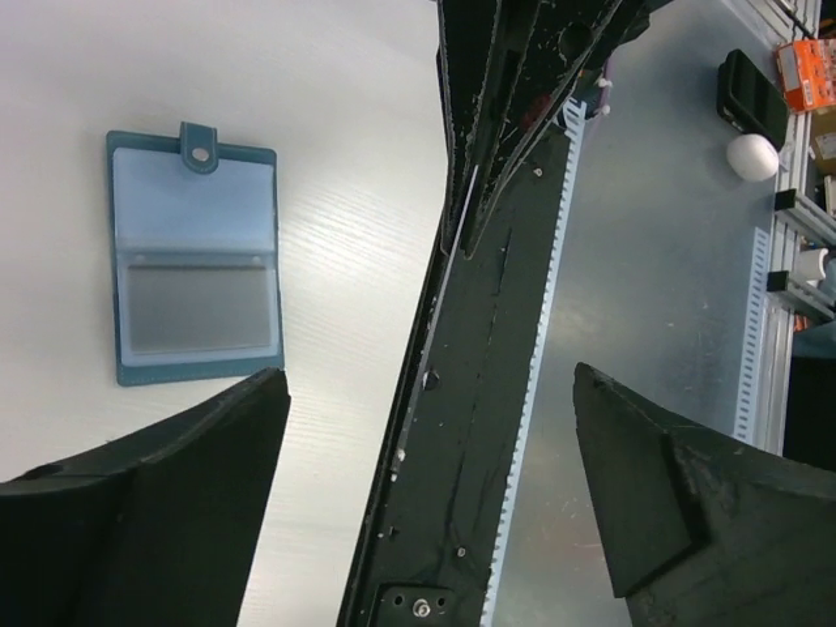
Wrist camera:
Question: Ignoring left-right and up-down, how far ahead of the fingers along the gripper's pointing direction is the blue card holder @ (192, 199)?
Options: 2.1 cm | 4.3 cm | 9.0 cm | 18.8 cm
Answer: 18.8 cm

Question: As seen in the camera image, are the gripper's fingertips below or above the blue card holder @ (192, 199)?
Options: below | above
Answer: below

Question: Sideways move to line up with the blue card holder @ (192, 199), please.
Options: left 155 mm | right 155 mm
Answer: left 155 mm

